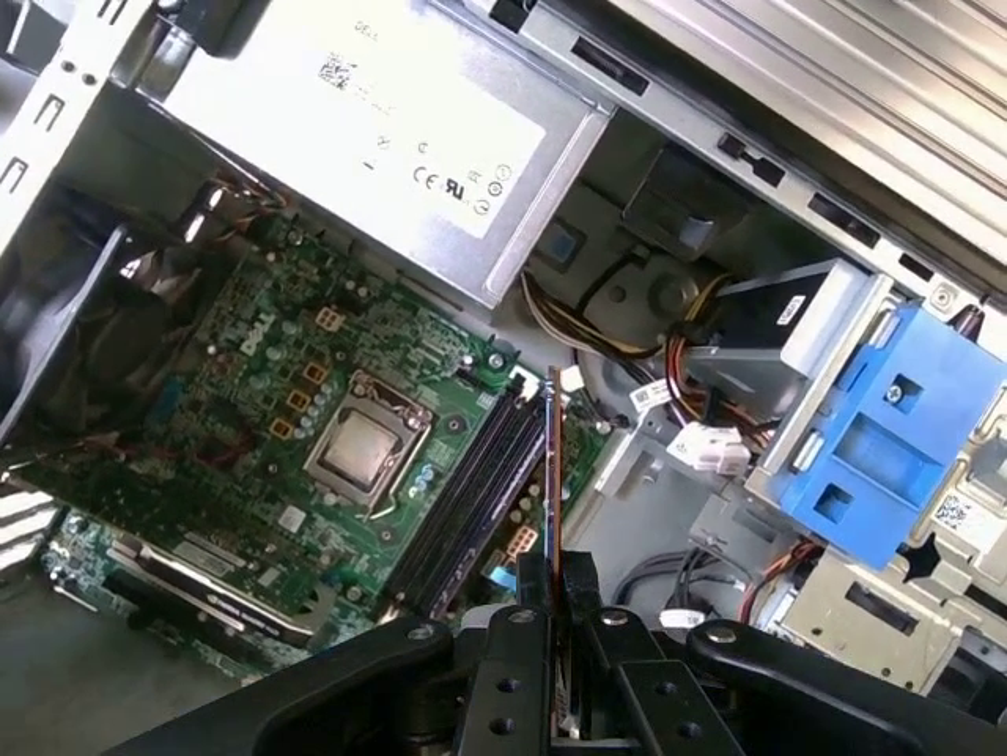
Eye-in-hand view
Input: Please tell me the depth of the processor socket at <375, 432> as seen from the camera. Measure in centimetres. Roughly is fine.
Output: 35 centimetres
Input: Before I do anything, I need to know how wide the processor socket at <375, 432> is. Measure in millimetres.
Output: 48 millimetres
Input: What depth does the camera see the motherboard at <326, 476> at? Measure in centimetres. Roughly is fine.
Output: 35 centimetres
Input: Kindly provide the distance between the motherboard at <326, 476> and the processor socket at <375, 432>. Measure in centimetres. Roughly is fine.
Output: 4 centimetres
